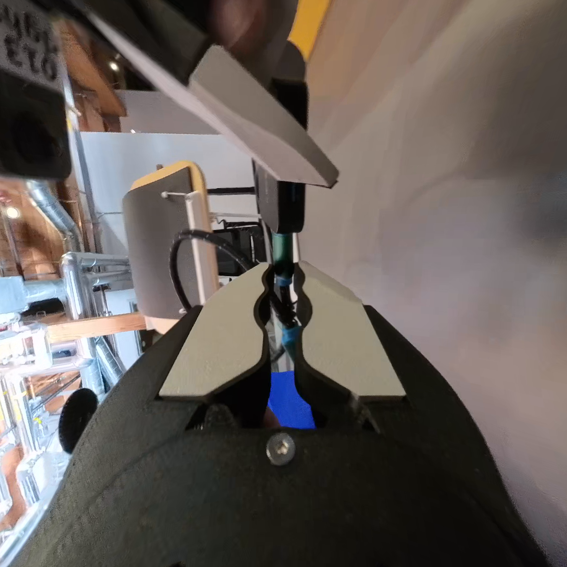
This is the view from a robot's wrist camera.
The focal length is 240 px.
In this picture, how far from the camera is the spot at pixel (x=496, y=212)? No need to be exact.
=> 0.12 m
In this picture, how far from the camera is the spot at pixel (x=231, y=230)? No need to be exact.
=> 2.25 m
In this picture, how far from the camera is the spot at pixel (x=21, y=532)? No need to be exact.
=> 2.12 m
